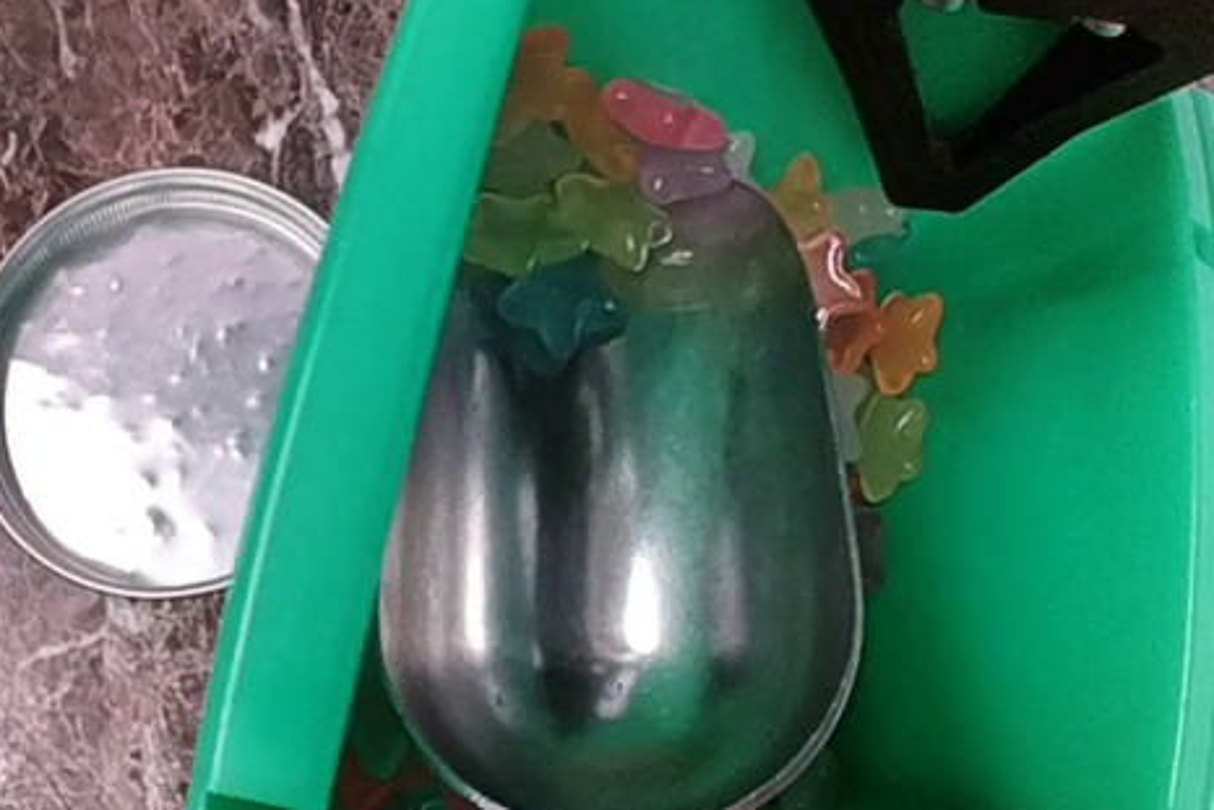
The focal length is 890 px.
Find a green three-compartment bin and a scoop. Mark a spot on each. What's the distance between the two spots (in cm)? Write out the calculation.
Green three-compartment bin: at (1147, 746), depth: about 9.9 cm
Scoop: at (621, 587), depth: about 10.4 cm
Gap across the image: about 7.4 cm
Depth gap = 10.4 - 9.9 = 0.5 cm
Distance = sqrt(gap across the image^2 + depth gap^2) = sqrt(7.4^2 + 0.5^2) = 7.4 cm
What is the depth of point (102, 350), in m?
0.158
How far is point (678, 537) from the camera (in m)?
0.107
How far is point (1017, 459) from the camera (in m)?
0.137
